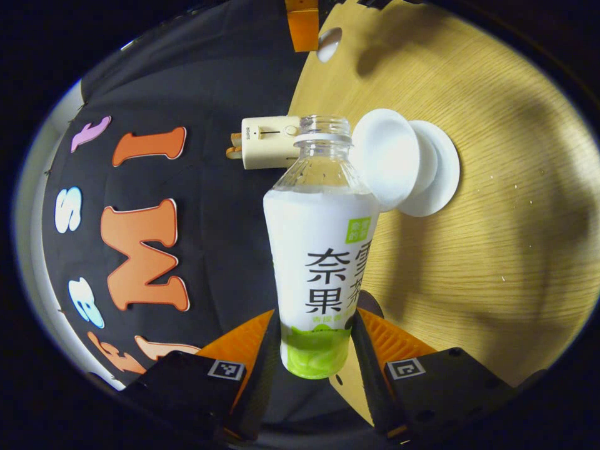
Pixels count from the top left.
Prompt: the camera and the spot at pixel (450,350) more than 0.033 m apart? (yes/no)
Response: yes

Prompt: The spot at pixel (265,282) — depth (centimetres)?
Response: 59.3 cm

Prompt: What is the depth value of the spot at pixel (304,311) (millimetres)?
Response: 104 mm

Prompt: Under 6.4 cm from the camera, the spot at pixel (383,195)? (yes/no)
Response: no

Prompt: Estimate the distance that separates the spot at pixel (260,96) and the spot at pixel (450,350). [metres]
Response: 0.928 m

